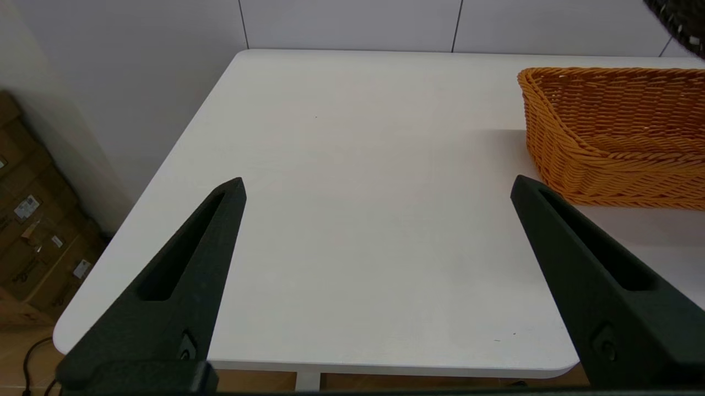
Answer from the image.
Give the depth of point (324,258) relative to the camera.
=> 0.339m
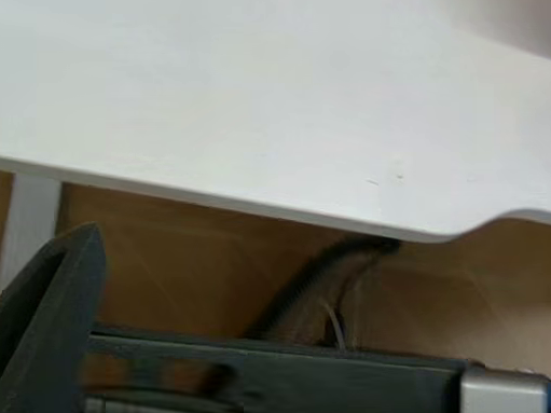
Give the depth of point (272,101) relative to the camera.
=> 0.360m
